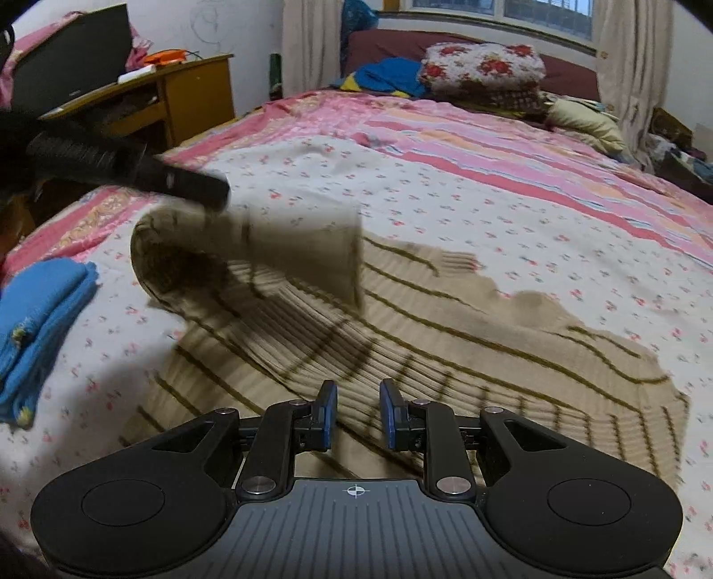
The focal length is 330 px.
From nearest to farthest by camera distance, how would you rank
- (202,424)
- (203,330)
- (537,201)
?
(202,424) → (203,330) → (537,201)

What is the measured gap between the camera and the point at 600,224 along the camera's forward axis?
407 mm

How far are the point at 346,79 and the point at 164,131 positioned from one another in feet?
3.86

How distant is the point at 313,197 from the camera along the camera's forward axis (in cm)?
40.6

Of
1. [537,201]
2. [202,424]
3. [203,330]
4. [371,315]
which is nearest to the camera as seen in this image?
[202,424]

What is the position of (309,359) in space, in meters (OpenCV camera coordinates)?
(-0.032, 0.034, 0.216)

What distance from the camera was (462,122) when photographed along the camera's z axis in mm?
766

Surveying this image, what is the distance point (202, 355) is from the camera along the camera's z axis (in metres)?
0.21

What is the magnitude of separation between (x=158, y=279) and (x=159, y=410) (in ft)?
0.37

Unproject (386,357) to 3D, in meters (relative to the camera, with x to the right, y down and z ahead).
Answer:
(0.019, 0.034, 0.218)

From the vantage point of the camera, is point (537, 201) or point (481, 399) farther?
point (537, 201)

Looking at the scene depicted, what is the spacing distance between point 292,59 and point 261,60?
0.925ft

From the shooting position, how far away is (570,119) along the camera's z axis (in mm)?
1079

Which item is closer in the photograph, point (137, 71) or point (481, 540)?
point (481, 540)

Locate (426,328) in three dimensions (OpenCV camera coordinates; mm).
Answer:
(52, 16, 249)

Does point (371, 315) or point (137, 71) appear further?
point (137, 71)

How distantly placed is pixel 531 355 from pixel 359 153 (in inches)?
16.21

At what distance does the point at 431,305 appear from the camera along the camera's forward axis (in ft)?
0.86

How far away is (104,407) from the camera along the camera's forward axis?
0.645 feet

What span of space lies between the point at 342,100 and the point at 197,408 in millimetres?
1044

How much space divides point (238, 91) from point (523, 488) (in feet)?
7.95

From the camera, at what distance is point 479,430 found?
0.08m

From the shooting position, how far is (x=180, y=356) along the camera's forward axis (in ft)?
0.70
